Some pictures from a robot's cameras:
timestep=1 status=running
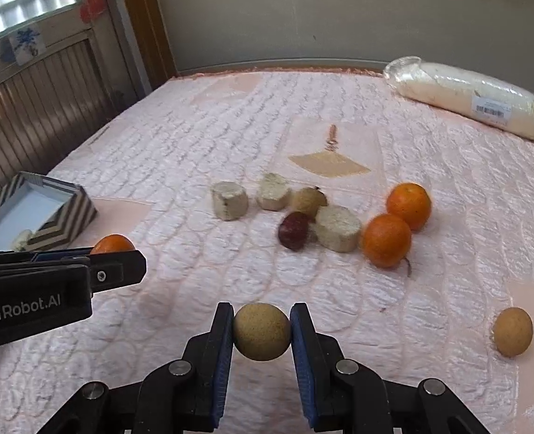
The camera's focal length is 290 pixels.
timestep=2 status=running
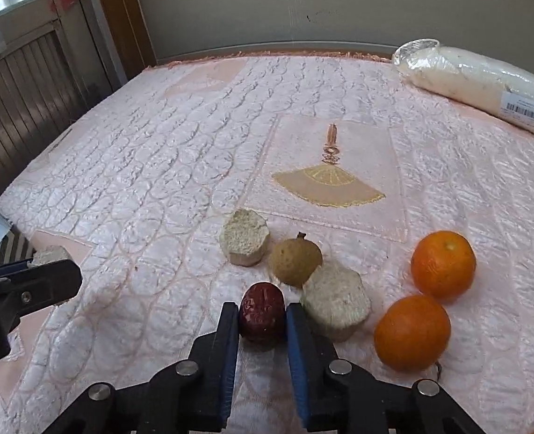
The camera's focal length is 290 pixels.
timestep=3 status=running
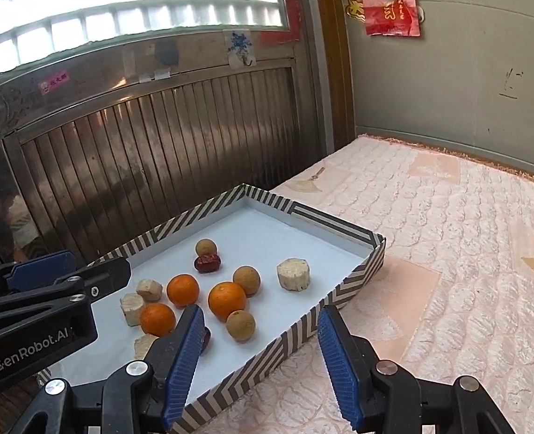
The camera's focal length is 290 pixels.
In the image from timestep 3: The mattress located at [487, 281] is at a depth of 23.4 centimeters.
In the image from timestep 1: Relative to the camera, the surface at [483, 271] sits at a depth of 15.5 centimeters.
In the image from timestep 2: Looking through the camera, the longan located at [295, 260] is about 12.9 centimeters away.
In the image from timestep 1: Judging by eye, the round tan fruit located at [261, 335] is 10.2 centimeters from the camera.
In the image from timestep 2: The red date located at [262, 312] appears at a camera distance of 11.2 centimeters.
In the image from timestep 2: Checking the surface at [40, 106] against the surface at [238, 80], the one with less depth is the surface at [238, 80].
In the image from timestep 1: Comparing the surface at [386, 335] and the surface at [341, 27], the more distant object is the surface at [341, 27].
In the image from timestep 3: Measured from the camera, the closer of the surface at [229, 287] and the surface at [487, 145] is the surface at [229, 287].
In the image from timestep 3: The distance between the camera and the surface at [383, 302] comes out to 24.0 centimeters.
